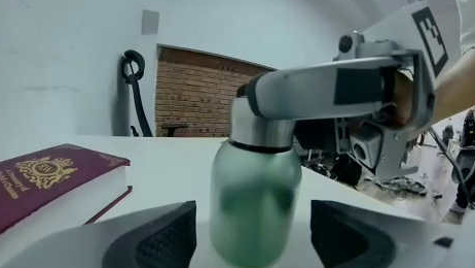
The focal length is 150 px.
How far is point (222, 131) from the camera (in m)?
1.99
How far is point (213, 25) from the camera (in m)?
1.54
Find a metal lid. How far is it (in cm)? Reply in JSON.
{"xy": [249, 130], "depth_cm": 9.4}
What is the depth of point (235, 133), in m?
0.10
